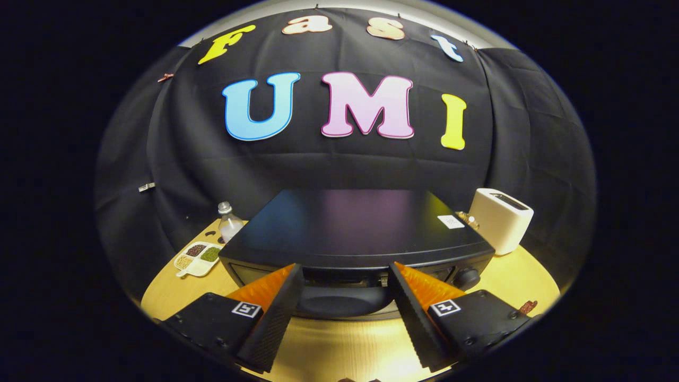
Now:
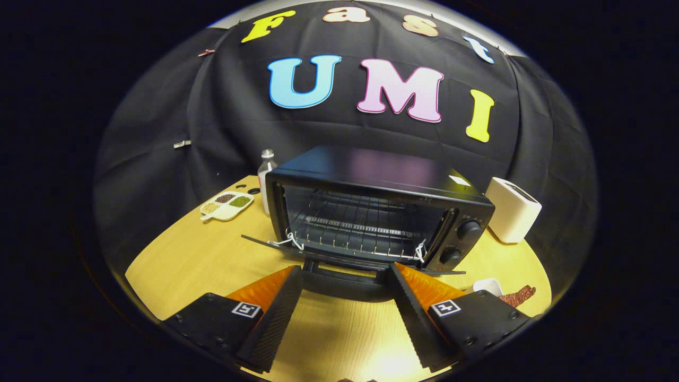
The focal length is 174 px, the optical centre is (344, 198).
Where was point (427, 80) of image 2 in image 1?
[395, 90]
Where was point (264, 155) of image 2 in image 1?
[221, 210]
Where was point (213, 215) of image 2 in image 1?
[188, 271]
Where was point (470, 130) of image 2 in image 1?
[445, 140]
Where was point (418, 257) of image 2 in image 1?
hidden
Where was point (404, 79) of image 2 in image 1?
[370, 93]
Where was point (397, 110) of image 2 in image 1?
[365, 130]
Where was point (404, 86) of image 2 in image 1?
[371, 100]
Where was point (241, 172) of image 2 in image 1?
[209, 214]
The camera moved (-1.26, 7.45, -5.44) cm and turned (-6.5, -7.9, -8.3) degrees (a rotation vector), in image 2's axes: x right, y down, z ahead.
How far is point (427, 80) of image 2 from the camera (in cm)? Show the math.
In image 1: (395, 90)
Lens distortion: too large to triangulate
Depth: about 51.3 cm
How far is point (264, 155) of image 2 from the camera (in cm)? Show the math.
In image 1: (221, 210)
Lens distortion: too large to triangulate
Depth: about 36.1 cm
